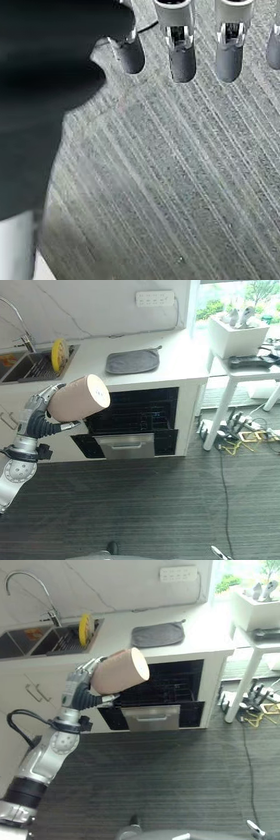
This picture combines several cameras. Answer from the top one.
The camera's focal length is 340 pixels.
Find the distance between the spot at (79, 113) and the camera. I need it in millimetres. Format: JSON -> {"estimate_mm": 772}
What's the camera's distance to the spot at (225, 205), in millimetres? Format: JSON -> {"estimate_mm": 668}
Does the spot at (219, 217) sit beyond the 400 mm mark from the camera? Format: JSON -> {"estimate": true}
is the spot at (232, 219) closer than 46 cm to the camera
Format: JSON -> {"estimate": false}
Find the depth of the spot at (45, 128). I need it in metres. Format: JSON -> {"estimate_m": 0.066}
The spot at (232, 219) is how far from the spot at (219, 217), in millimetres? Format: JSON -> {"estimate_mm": 27}
